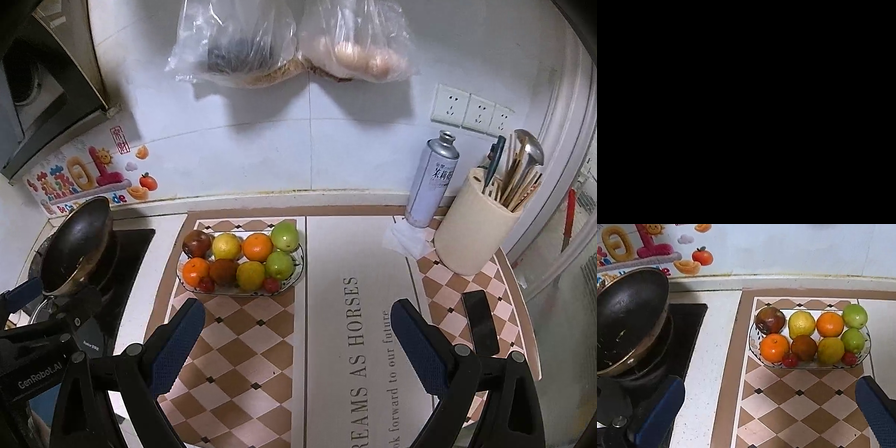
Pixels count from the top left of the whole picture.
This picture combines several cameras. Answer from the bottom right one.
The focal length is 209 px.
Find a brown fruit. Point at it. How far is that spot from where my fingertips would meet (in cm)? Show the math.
Where the fingertips would meet: pixel (768, 370), depth ~ 13.1 cm
Brown fruit: pixel (804, 347), depth ~ 40.8 cm
Ahead = object depth - fingertip depth = 40.8 - 13.1 = 27.7 cm
Right of the fingertips ~ 7.1 cm
Down from the fingertips ~ 2.8 cm
Straight-line distance = sqrt(ahead**2 + right**2 + down**2) = sqrt(27.7**2 + 7.1**2 + 2.8**2) = 28.7 cm
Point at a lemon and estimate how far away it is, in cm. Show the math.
Location: (801, 324)
Edge pixels: (788, 325), (815, 321)
Apparent size = sqrt((815 - 788)**2 + (325 - 321)**2) = 27 px
Actual size ~ 6.0 cm
Distance from the camera = focal length * actual size / apparent size = 209 * 6.0 / 27 = 46.4 cm
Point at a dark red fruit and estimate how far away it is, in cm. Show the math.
Location: (770, 320)
Edge pixels: (760, 332), (778, 309)
Apparent size = sqrt((778 - 760)**2 + (332 - 309)**2) = 29 px
Actual size ~ 6.3 cm
Distance from the camera = focal length * actual size / apparent size = 209 * 6.3 / 29 = 45.4 cm
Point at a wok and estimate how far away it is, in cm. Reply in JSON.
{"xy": [621, 320], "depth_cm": 47.5}
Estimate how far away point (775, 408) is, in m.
0.386
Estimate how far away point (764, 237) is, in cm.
48.4
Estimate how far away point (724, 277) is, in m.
0.585
